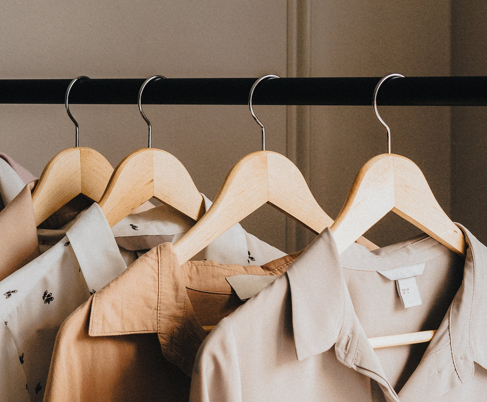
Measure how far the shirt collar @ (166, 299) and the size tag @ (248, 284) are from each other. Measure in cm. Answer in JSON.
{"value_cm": 11.7}
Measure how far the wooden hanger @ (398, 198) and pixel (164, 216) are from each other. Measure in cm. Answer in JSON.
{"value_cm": 25.2}
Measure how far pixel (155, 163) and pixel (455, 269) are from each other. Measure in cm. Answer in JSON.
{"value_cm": 31.0}
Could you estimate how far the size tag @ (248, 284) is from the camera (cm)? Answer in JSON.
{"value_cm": 68.0}
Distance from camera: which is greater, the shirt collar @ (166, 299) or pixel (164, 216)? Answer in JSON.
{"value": "pixel (164, 216)"}
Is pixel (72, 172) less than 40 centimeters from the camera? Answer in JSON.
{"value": false}
